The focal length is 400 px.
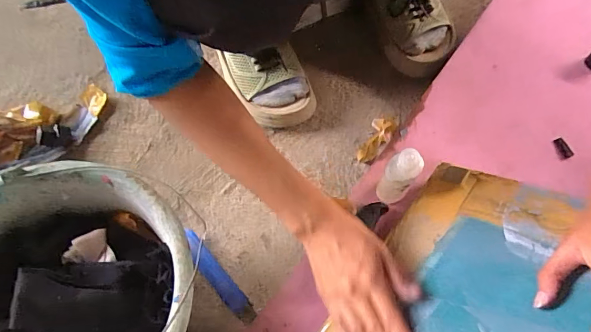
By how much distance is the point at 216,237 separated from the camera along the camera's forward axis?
51.6 cm

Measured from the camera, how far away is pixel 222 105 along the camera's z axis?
0.375m

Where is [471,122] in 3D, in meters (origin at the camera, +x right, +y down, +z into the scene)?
(0.225, -0.055, 0.505)

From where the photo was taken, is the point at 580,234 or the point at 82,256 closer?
the point at 580,234

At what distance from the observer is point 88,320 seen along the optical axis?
37.6 cm

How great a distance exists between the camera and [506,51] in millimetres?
545

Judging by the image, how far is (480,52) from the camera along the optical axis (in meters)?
0.546

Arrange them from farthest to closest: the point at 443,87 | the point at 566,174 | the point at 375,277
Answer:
the point at 443,87 → the point at 566,174 → the point at 375,277

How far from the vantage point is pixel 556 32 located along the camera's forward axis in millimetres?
548

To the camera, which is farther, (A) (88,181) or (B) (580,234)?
(A) (88,181)

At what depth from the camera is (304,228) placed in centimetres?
38.4

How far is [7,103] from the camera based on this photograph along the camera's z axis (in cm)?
60.5

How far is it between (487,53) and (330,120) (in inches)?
9.15

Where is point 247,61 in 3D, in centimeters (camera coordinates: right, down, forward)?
(-6.5, -14.2, 54.8)

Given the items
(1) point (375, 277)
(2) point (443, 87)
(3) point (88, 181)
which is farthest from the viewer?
(2) point (443, 87)

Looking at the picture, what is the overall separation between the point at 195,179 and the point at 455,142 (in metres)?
0.342

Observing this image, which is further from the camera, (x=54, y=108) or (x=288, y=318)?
(x=54, y=108)

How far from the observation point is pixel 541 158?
0.475 meters

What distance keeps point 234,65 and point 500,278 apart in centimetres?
40.9

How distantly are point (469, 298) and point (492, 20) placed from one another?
0.414 metres

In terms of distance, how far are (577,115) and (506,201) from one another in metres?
0.211

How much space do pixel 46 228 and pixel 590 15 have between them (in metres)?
0.733

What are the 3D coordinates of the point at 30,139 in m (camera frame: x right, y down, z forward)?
(-0.364, -0.035, 0.565)
